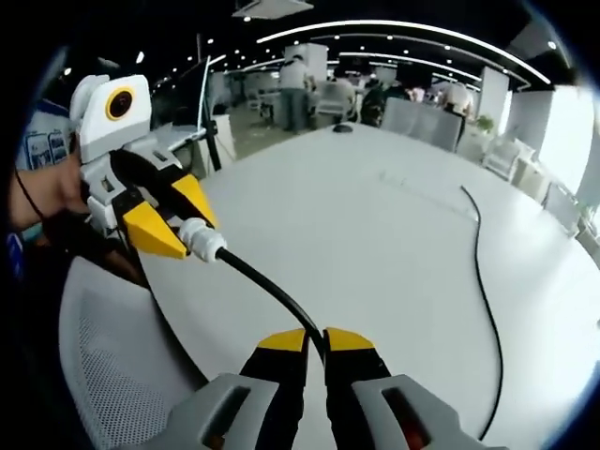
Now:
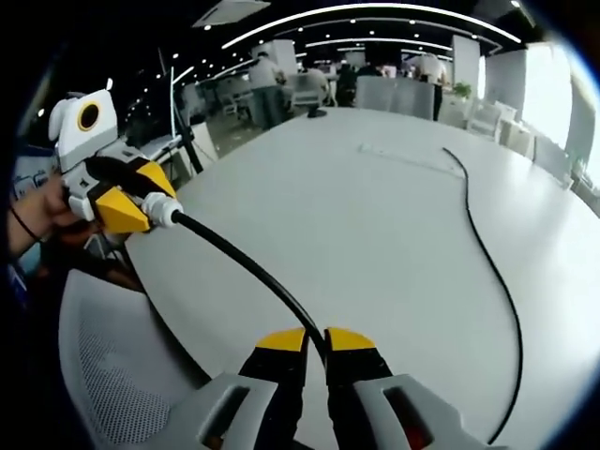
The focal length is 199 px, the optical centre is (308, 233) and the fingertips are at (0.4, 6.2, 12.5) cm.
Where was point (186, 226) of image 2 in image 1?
[225, 260]
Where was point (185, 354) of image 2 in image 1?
[184, 355]
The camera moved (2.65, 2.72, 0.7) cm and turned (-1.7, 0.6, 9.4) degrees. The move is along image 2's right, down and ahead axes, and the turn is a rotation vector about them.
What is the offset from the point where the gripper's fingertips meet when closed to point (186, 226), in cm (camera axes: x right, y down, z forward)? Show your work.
In image 1: (225, 260)
Lens distortion: too large to triangulate
Depth ≈ 10.0 cm
Right of the camera ≈ -7.1 cm
Down from the camera ≈ -0.4 cm
From the fingertips = (right, down, depth) - fingertips = (-7.1, -0.4, 10.0) - (0.4, 6.2, 12.5) = (-7.5, -6.6, -2.5) cm
Would closing now pinch that exact spot? no
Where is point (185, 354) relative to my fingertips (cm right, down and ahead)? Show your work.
In image 1: (184, 355)
Lens distortion: too large to triangulate
Depth ≈ 19.5 cm
Right of the camera ≈ -17.0 cm
Down from the camera ≈ 16.8 cm
From the fingertips = (right, down, depth) - fingertips = (-17.0, 16.8, 19.5) - (0.4, 6.2, 12.5) = (-17.4, 10.6, 7.0) cm
Would closing now pinch that exact spot? no
